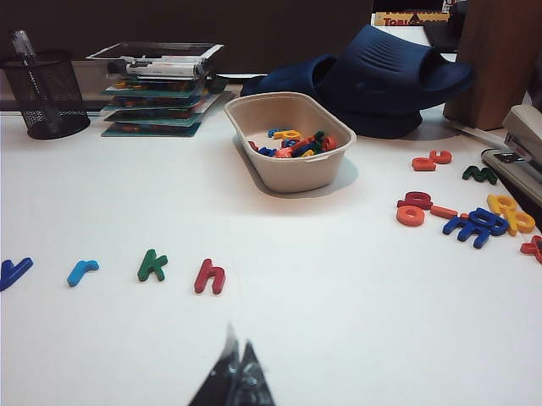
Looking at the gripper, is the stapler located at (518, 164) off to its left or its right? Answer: Hmm, right.
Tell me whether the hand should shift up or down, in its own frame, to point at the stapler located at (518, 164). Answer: Move the gripper down.
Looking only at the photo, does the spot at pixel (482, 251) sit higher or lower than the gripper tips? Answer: In the photo, the spot at pixel (482, 251) appears higher than the gripper tips.
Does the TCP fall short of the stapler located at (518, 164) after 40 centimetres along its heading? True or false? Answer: False.
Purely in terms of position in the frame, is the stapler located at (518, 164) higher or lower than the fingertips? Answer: In the frame, the stapler located at (518, 164) appears higher than the fingertips.
